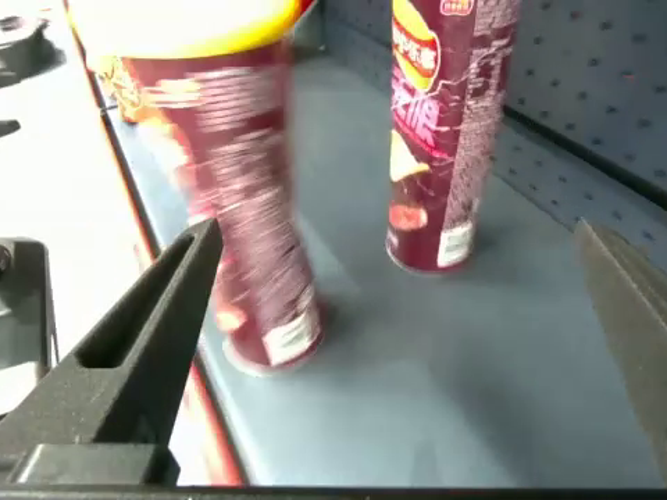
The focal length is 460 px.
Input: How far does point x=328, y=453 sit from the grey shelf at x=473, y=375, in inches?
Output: 3.9 inches
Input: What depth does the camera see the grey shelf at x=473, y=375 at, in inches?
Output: 11.0 inches
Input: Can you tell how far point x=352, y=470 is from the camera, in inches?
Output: 9.8 inches
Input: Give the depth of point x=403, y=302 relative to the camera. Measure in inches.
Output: 12.7 inches
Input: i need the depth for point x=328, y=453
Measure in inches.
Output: 10.1 inches
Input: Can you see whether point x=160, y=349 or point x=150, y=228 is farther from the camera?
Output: Point x=150, y=228
